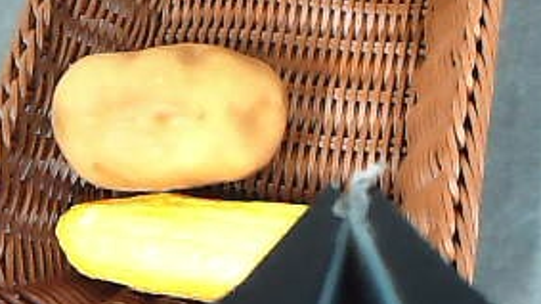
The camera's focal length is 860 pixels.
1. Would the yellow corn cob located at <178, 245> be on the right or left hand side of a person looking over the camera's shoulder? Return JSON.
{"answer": "left"}
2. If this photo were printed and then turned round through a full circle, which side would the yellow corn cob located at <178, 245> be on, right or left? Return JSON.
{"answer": "left"}
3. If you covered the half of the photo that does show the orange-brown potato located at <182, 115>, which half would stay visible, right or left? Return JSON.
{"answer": "right"}
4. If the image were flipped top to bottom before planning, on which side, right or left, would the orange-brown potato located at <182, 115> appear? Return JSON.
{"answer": "left"}
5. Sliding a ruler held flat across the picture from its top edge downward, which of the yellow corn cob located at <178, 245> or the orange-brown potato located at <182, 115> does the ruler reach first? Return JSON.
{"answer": "the orange-brown potato"}
